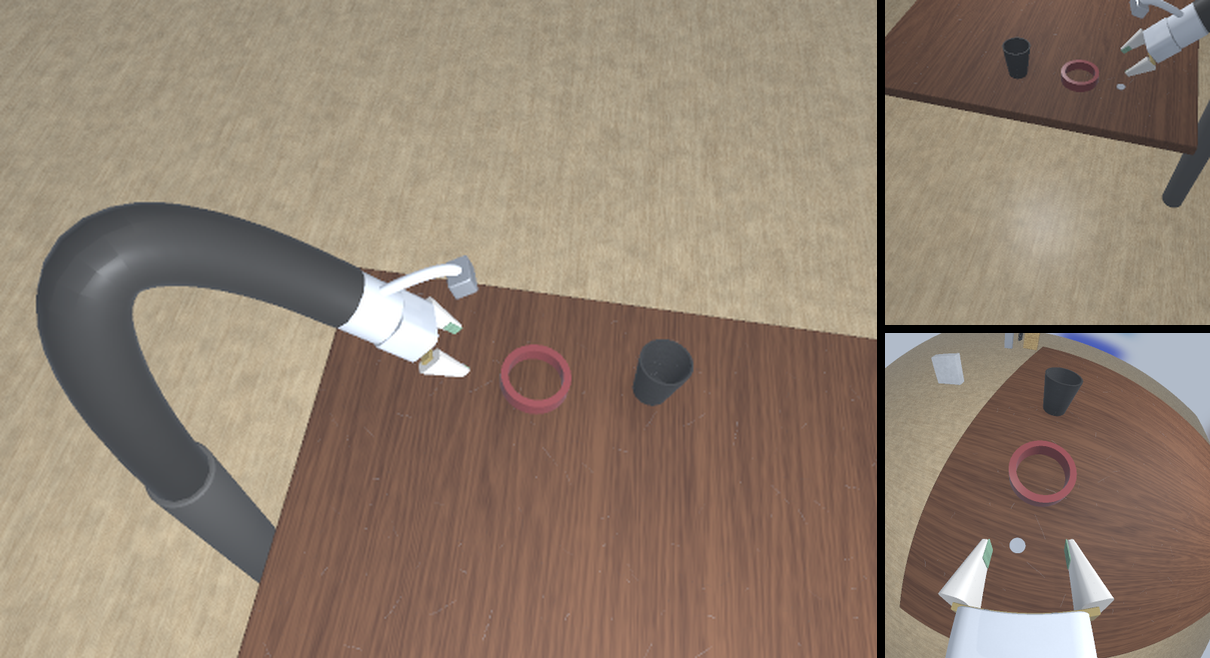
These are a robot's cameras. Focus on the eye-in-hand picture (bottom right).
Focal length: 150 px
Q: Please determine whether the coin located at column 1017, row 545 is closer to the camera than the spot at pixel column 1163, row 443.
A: Yes.
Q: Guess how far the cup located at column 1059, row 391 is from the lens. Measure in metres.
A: 0.209
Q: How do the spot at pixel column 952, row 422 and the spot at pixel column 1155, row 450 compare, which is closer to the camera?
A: spot at pixel column 1155, row 450
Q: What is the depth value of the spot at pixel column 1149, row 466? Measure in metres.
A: 0.290
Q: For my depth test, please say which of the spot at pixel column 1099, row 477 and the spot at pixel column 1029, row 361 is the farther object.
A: spot at pixel column 1029, row 361
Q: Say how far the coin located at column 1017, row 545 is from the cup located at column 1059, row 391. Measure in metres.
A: 0.243
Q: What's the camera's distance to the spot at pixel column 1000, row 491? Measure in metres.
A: 0.209
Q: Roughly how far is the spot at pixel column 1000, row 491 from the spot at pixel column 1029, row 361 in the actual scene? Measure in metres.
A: 0.419
